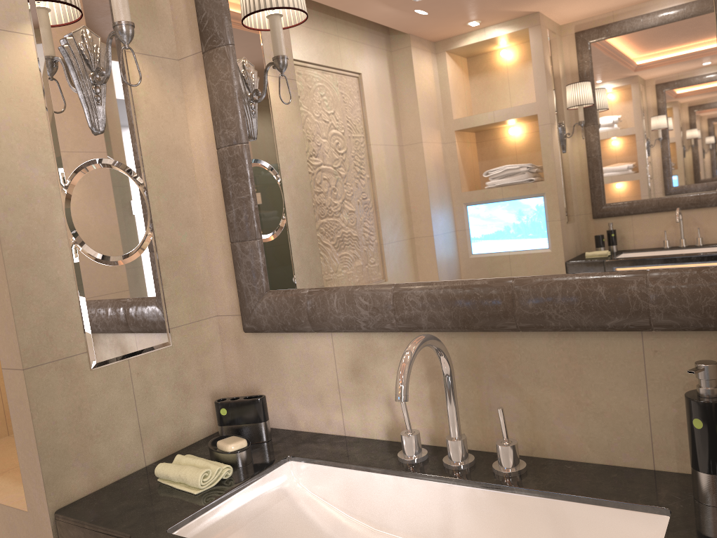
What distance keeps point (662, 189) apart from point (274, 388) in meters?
0.96

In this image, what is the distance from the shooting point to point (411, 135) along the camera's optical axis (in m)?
1.19

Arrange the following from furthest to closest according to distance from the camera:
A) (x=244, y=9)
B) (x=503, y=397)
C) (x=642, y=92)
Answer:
(x=244, y=9)
(x=503, y=397)
(x=642, y=92)

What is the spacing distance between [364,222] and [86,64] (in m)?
0.67

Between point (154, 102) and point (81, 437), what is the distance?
2.50 ft

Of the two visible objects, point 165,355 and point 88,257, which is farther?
point 165,355

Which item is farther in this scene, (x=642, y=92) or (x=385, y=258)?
(x=385, y=258)

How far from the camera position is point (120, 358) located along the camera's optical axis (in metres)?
1.34

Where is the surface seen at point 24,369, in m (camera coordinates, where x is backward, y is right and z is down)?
(-1.18, -0.63, 0.19)

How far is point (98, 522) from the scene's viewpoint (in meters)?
1.12

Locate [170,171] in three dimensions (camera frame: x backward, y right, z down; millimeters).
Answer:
(-1490, -448, -233)

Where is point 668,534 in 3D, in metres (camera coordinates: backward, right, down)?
(-0.85, 0.43, 0.36)

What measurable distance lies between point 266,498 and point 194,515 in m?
0.18

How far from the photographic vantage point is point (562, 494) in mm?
1009

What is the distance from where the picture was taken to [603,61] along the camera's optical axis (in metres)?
0.99

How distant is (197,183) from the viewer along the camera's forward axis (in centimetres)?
155

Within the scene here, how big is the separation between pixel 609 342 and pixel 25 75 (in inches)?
47.1

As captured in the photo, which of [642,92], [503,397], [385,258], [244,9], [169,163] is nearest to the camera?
[642,92]

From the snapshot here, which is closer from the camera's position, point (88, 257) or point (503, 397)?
point (503, 397)

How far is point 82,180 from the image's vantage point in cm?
129

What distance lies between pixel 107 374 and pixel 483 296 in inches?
31.5

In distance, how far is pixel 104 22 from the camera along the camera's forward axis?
4.45 feet

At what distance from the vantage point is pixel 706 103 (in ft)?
3.01
